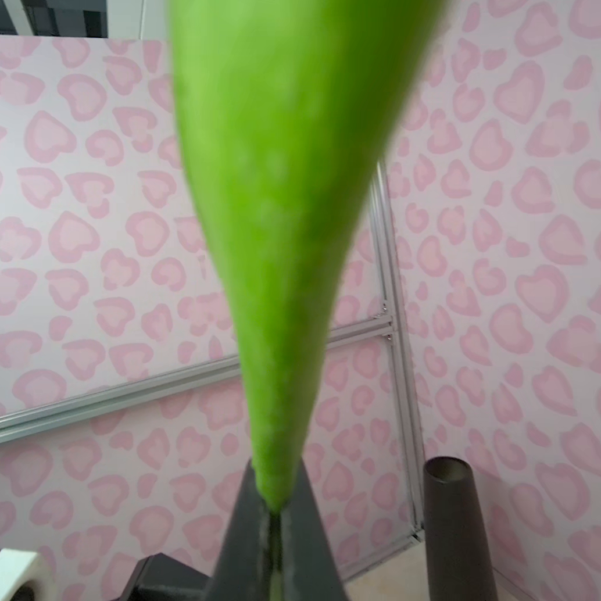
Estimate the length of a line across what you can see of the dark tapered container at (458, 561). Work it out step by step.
Real size ≈ 8.3 cm
Edge pixels: (425, 534), (483, 528)
Size in the image = √((483 − 425)² + (534 − 528)²) = 58 px
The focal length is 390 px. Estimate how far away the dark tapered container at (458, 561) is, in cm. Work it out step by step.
Distance from the camera = focal length × real size ÷ size in the image = 390 × 8.3 ÷ 58 = 55.8 cm
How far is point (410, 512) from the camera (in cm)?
83.7
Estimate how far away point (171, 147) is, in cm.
68.4
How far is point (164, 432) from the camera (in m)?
0.664
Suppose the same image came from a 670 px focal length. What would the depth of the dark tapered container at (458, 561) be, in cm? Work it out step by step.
Distance from the camera = focal length × real size ÷ size in the image = 670 × 8.3 ÷ 58 = 95.9 cm
